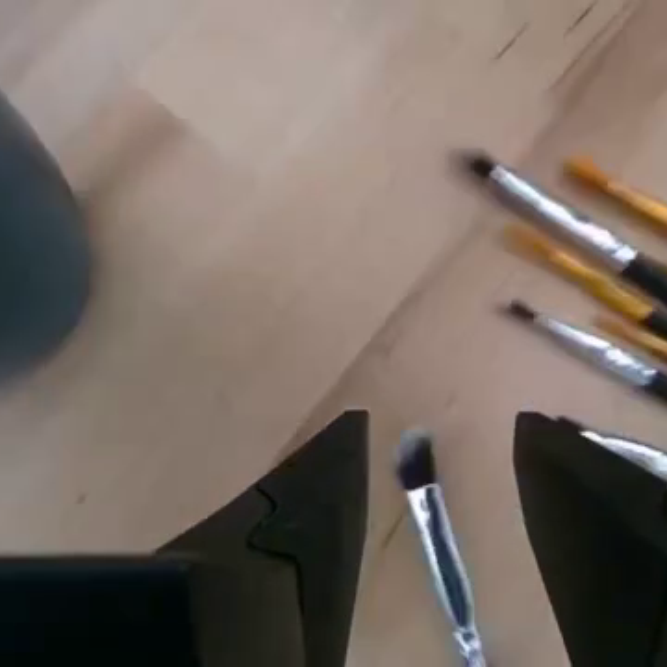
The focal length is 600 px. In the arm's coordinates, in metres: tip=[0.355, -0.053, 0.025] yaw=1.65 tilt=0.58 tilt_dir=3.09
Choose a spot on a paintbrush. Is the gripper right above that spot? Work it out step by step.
Paintbrush: at (415, 451)
Going straight down, the gripper lands at: (422, 451)
Gap right in the picture ≈ -0.002 m
Gap up in the picture ≈ 0.000 m
Picture right, in the arm's axes = (cos(yaw), sin(yaw)) = (cos(1.65), sin(1.65)) = (-0.079, 0.997)
Picture up, in the arm's axes = (-sin(yaw), cos(yaw)) = (-0.997, -0.079)
Move = gap right × picture right + gap up × picture up = -0.002 × (-0.079, 0.997) + 0.000 × (-0.997, -0.079) = (0.000, -0.002) m
Goal = tip + move = (0.355, -0.053) + (0.000, -0.002) = (0.355, -0.055) m
Distance to move = √(0.000² + (-0.002)²) = 0.002 m
Lined up (within 0.02 m)? 0.002 < 0.02, so yes
